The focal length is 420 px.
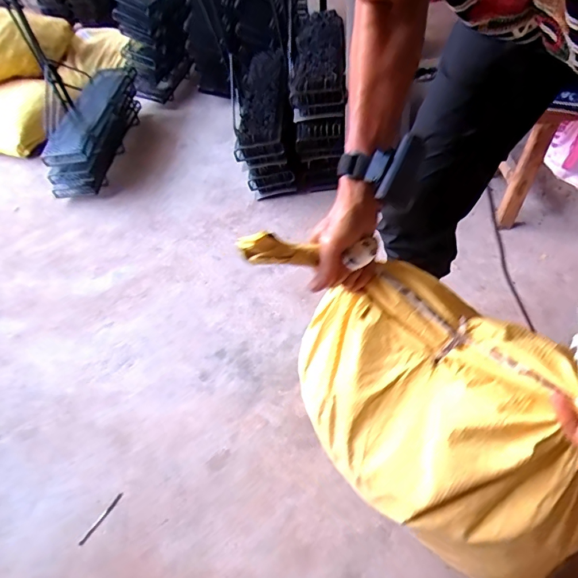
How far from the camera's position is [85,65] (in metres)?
1.604

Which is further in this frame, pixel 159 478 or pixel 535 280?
pixel 535 280

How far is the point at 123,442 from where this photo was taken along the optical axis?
0.850 metres

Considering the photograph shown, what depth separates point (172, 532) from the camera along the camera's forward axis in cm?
74.8

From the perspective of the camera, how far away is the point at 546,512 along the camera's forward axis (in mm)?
397

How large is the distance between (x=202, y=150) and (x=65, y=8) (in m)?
0.885

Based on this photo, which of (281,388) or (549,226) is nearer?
(281,388)

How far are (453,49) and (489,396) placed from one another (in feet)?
1.393

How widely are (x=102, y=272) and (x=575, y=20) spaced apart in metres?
1.106

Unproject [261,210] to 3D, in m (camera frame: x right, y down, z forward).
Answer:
(-0.082, -0.237, 1.272)

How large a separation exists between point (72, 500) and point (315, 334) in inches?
23.53

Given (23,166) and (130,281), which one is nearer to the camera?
(130,281)

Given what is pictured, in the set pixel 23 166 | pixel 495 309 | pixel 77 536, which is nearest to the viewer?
pixel 77 536

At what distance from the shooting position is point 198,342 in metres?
0.994

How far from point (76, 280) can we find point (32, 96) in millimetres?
689

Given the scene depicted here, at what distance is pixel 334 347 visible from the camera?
511 mm

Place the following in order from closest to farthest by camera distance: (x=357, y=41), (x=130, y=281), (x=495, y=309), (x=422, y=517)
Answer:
(x=357, y=41) → (x=422, y=517) → (x=495, y=309) → (x=130, y=281)

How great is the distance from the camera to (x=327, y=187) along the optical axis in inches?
50.09

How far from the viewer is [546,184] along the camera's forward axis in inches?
49.25

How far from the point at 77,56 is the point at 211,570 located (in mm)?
1718

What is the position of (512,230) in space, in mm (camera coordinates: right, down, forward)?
(613, -162, 1156)

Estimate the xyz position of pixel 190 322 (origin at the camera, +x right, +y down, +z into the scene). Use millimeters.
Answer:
(-241, 81, 1028)

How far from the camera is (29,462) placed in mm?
833
